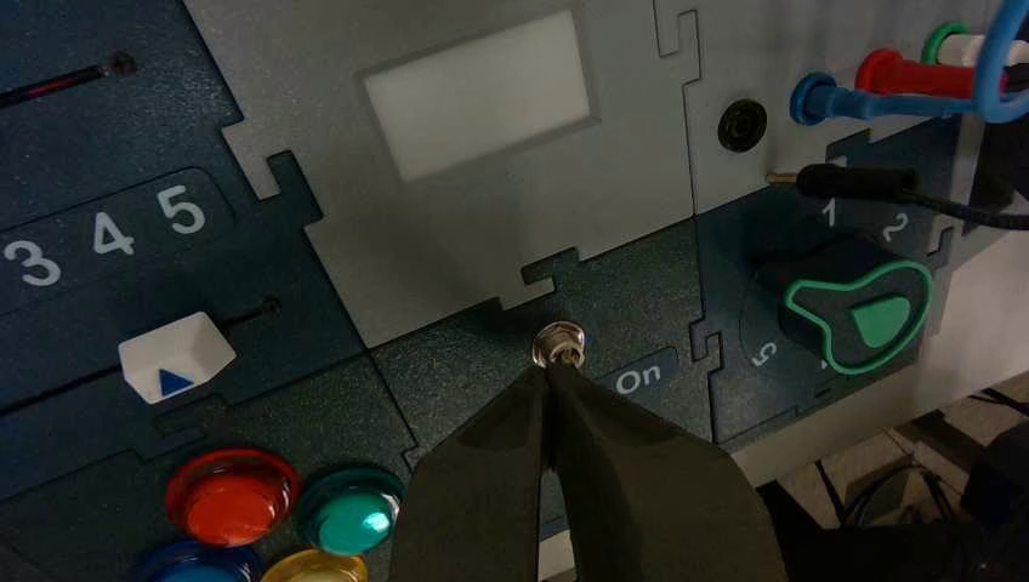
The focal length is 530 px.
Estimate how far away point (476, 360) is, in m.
0.151
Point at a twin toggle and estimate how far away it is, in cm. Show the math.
Position in the image: (560, 347)
Edges: (533, 343), (584, 345)
Size in pixels = √((584 - 533)² + (345 - 343)²) = 51 px
Real size ≈ 1.5 cm
Distance from the camera = focal length · real size / size in pixels = 530 · 1.5 / 51 = 15.6 cm
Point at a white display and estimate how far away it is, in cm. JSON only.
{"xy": [478, 91], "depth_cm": 11.8}
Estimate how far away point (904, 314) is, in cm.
16.9
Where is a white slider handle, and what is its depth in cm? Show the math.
Position in the image: (176, 359)
Edges: (164, 326), (189, 389)
Size in pixels = √((189 - 164)² + (389 - 326)²) = 68 px
Real size ≈ 1.5 cm
Distance from the camera = focal length · real size / size in pixels = 530 · 1.5 / 68 = 11.7 cm
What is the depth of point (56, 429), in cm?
12.2
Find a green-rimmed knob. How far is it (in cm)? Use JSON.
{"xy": [862, 318], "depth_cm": 16.3}
